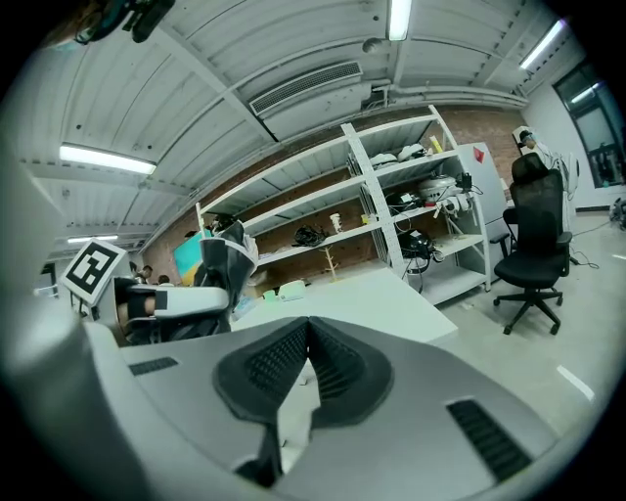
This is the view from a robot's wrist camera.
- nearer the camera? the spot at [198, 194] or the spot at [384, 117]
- The spot at [384, 117]
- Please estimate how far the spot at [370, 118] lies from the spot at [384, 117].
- About 0.23m
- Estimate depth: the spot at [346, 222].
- About 1.89m
